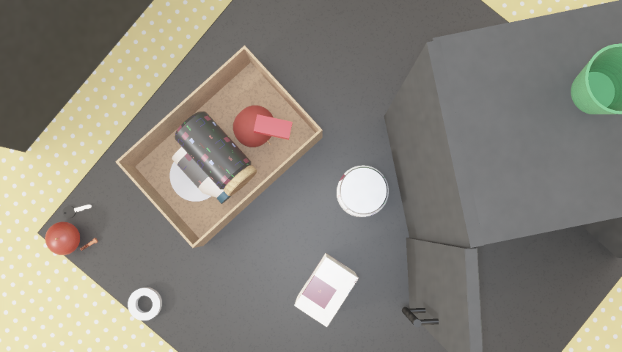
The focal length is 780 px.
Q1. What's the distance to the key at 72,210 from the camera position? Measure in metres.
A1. 1.46 m

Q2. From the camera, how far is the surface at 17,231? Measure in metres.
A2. 2.10 m

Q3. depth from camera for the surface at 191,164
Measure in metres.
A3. 1.40 m

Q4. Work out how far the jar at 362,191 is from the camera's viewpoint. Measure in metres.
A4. 1.34 m

